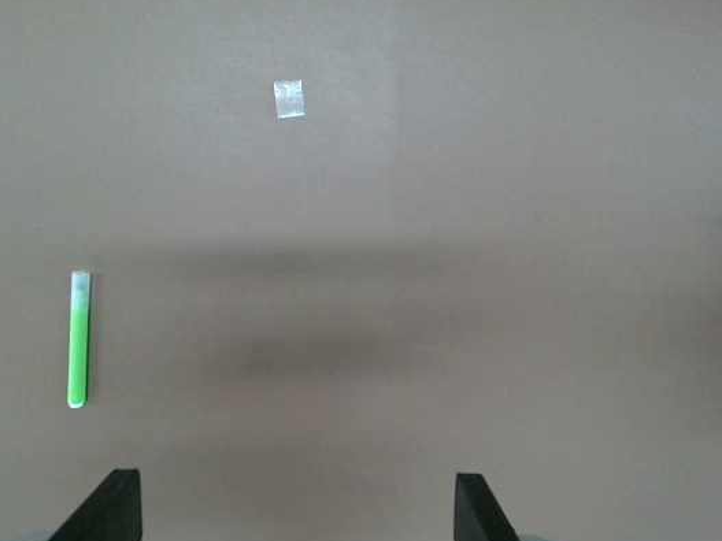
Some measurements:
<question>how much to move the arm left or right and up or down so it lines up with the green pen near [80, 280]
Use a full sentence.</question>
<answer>Centering the claw on the green pen means moving it 22.2 centimeters to the left and 3.6 centimeters up.</answer>
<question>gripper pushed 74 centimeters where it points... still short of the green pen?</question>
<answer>no</answer>
